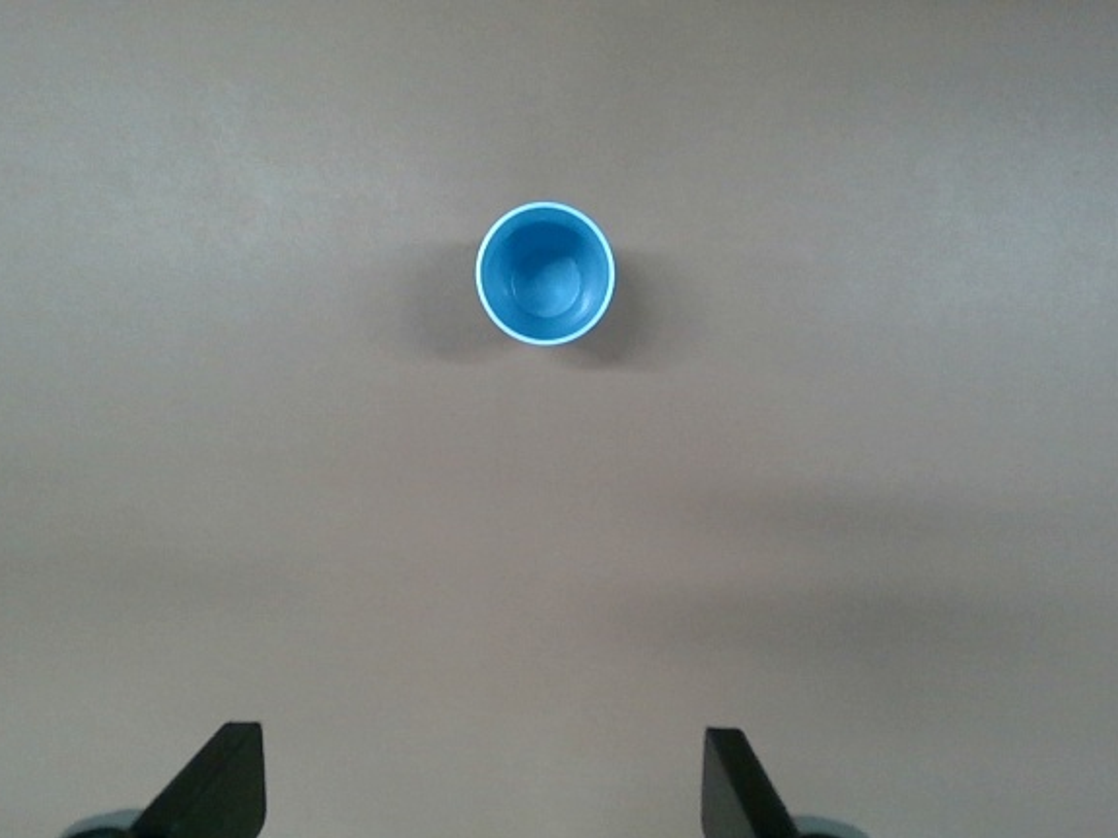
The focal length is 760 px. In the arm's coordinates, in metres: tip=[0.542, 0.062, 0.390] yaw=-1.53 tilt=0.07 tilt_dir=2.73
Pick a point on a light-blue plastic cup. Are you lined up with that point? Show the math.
Light-blue plastic cup: pixel (545, 275)
Where the gripper would land: (534, 458)
Offset right in the picture ≈ 0.009 m
Offset up in the picture ≈ 0.129 m
Picture right, in the arm's axes = (cos(yaw), sin(yaw)) = (cos(-1.53), sin(-1.53)) = (0.041, -0.999)
Picture up, in the arm's axes = (-sin(yaw), cos(yaw)) = (0.999, 0.041)
Move = offset right * picture right + offset up * picture up = 0.009 * (0.041, -0.999) + 0.129 * (0.999, 0.041) = (0.129, -0.004) m
Goal = tip + move = (0.542, 0.062) + (0.129, -0.004) = (0.671, 0.058) m
Length of the move = sqrt(0.129^2 + (-0.004)^2) = 0.129 m
Lined up (within 0.02 m)? 0.129 >= 0.02, so no
